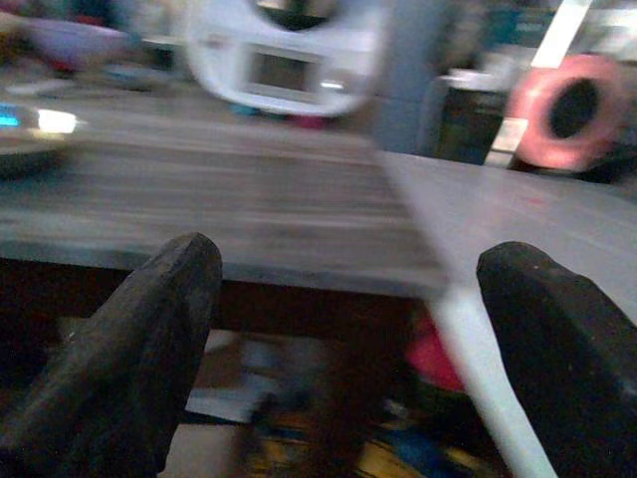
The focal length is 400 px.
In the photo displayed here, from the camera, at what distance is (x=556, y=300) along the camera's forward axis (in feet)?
0.234

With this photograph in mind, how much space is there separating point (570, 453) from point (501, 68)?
720 millimetres

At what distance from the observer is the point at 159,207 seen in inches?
12.19

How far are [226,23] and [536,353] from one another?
0.654 meters

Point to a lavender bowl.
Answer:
(69, 40)

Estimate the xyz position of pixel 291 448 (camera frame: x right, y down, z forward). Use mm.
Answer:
(-56, 456, 852)

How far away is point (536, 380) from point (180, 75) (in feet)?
2.688

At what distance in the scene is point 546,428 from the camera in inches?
2.89

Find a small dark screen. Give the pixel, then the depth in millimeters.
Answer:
(283,65), 601 millimeters

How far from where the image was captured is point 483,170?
601 millimetres

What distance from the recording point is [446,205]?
17.15 inches

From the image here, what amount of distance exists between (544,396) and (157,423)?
69 mm

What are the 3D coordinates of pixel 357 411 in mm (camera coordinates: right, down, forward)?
(39, 172, 387)

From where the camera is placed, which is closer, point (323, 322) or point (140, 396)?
point (140, 396)

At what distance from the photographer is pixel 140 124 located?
476 millimetres

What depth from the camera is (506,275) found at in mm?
90

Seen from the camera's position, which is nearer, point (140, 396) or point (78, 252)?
point (140, 396)

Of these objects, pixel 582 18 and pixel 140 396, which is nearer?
pixel 140 396

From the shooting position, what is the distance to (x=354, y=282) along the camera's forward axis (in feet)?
0.906
